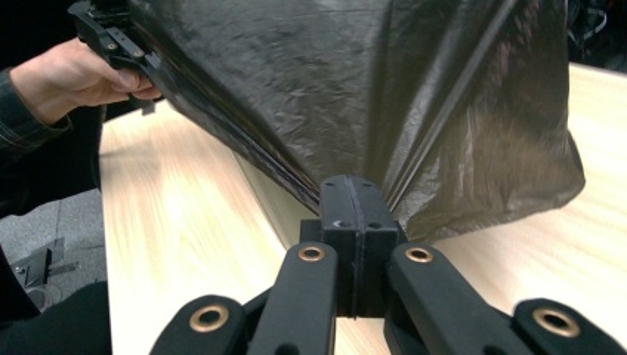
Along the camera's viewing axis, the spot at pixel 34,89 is 0.326 meters out.
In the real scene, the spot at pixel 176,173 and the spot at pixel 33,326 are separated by 0.211 meters, point to point.
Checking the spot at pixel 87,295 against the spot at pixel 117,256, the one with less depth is the spot at pixel 117,256.
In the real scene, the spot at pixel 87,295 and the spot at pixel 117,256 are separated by 0.104 meters, point to point.
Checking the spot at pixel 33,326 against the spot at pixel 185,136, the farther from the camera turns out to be the spot at pixel 185,136.
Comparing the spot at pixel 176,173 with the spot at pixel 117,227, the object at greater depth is the spot at pixel 176,173.
